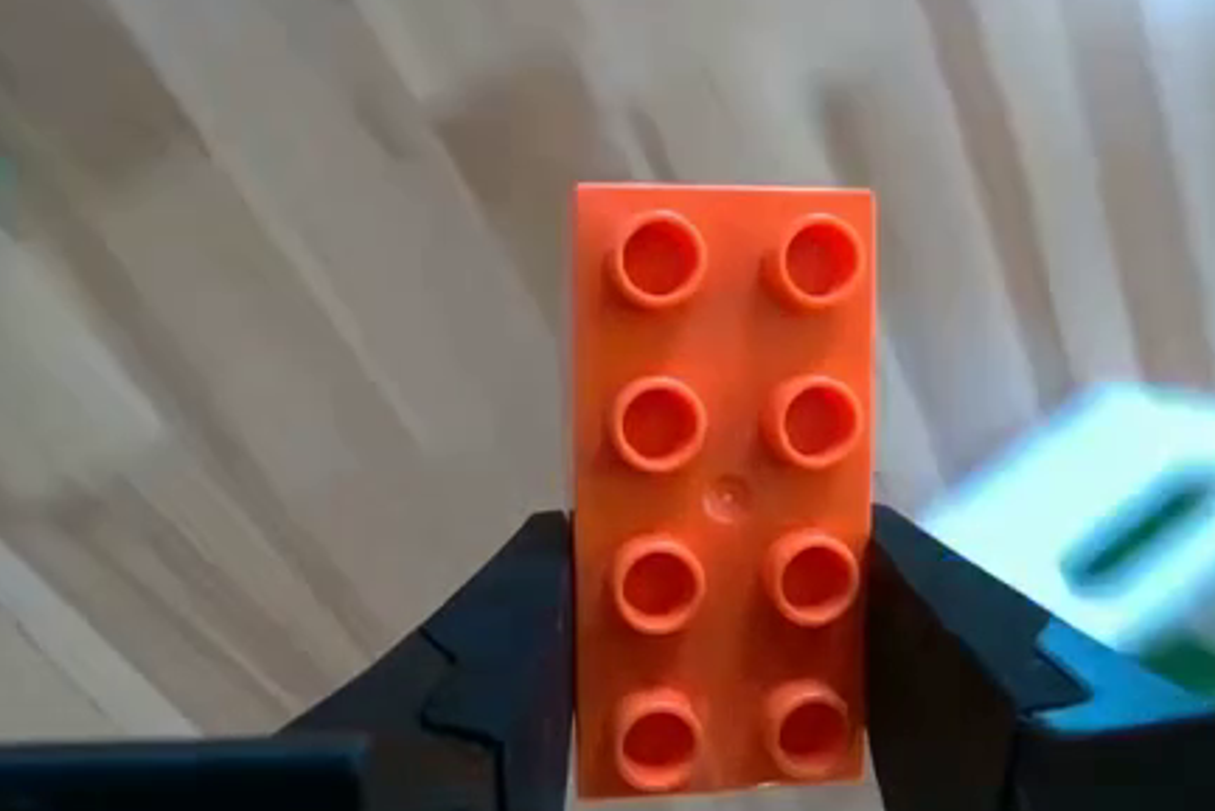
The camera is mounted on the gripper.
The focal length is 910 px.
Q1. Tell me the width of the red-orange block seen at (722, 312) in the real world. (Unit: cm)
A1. 3.1 centimetres

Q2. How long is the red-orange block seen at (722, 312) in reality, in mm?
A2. Best guess, 61 millimetres.

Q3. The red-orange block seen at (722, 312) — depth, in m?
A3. It's 0.093 metres away.

